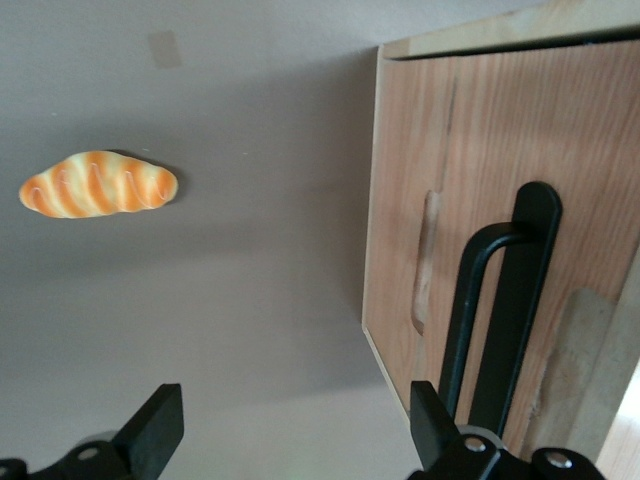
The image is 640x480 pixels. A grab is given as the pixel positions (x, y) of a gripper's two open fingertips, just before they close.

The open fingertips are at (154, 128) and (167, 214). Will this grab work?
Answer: No

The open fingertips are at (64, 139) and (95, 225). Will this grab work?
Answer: Yes

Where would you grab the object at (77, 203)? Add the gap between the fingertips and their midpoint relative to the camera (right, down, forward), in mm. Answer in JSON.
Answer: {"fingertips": [[91, 138], [115, 220]], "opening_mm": 82, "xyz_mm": [-215, -64, 379]}

